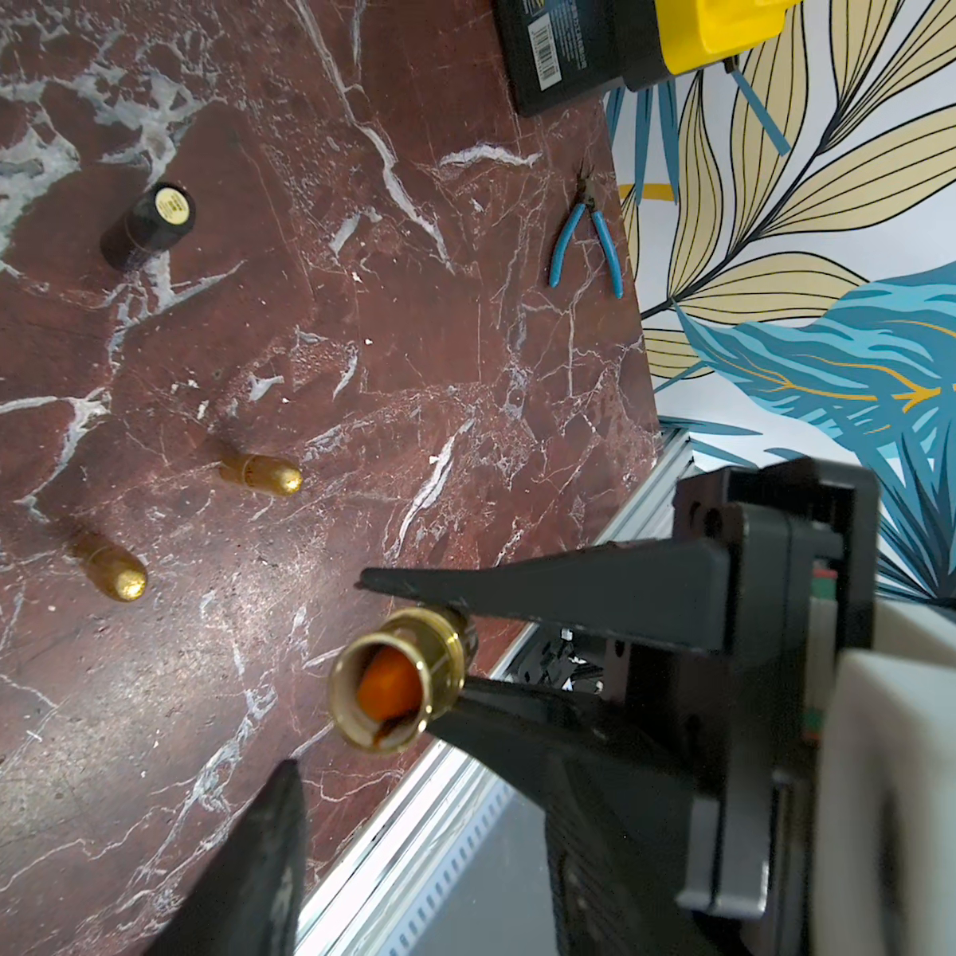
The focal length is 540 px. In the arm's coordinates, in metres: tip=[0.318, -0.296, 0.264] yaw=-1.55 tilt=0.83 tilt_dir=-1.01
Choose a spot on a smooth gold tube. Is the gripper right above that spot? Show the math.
Smooth gold tube: pixel (263, 472)
Where the gripper would land: (140, 581)
Offset right in the picture ≈ 0.064 m
Offset up in the picture ≈ 0.038 m
Picture right, in the arm's axes = (cos(yaw), sin(yaw)) = (cos(-1.55), sin(-1.55)) = (0.021, -1.000)
Picture up, in the arm's axes = (-sin(yaw), cos(yaw)) = (1.000, 0.021)
Move = offset right * picture right + offset up * picture up = 0.064 * (0.021, -1.000) + 0.038 * (1.000, 0.021) = (0.039, -0.063) m
Goal = tip + move = (0.318, -0.296) + (0.039, -0.063) = (0.357, -0.359) m
Length of the move = sqrt(0.039^2 + (-0.063)^2) = 0.074 m
Lined up (within 0.02 m)? 0.074 >= 0.02, so no
